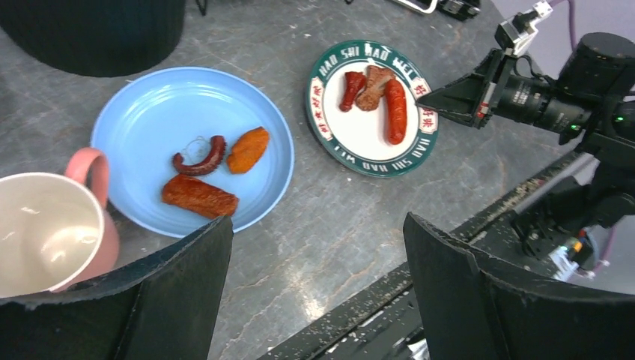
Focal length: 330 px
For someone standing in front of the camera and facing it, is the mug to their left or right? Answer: right
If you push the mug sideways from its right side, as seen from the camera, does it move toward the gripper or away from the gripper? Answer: away from the gripper
